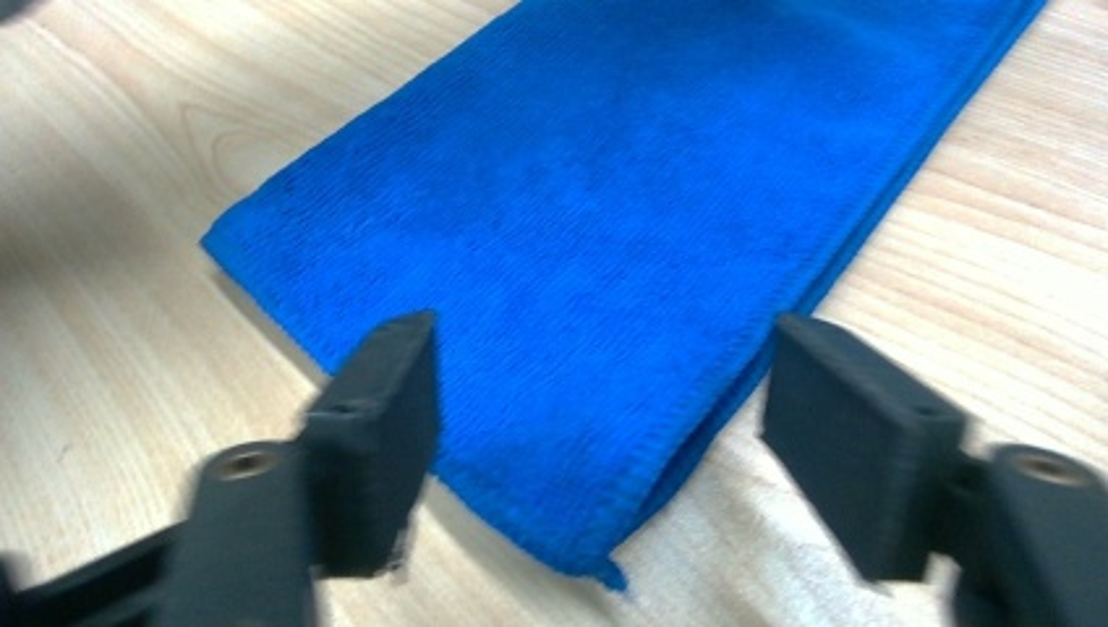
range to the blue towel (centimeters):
16.5
